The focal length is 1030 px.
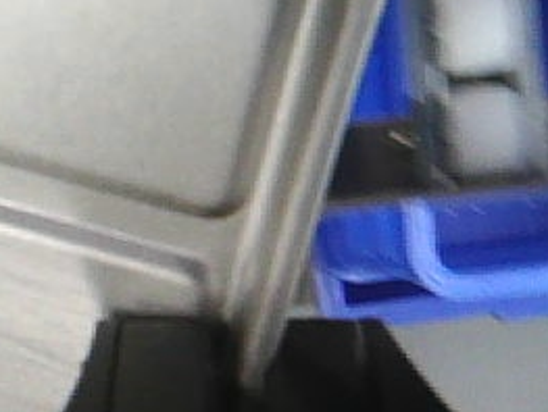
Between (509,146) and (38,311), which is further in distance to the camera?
(509,146)

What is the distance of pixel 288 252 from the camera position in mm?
121

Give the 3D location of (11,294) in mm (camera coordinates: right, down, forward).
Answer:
(-32, 11, 125)

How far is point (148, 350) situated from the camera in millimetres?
109

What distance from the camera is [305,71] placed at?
119 mm

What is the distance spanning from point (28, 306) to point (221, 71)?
3.8 cm

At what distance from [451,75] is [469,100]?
11mm

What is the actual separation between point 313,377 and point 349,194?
0.263 metres

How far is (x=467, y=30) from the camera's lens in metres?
0.334

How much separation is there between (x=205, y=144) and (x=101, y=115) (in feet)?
0.042

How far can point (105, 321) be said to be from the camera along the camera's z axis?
0.118 metres

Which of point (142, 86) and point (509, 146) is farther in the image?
point (509, 146)

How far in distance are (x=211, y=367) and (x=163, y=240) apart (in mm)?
20

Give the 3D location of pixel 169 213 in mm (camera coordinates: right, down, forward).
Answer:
(-12, 1, 121)

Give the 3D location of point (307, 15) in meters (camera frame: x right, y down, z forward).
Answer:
(0.004, -0.022, 0.117)

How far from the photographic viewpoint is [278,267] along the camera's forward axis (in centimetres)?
12.0

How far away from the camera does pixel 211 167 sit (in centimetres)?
12.1

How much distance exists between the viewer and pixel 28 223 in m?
0.122

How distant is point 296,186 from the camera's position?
121 mm

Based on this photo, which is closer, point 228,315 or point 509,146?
point 228,315

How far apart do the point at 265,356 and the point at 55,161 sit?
0.107ft
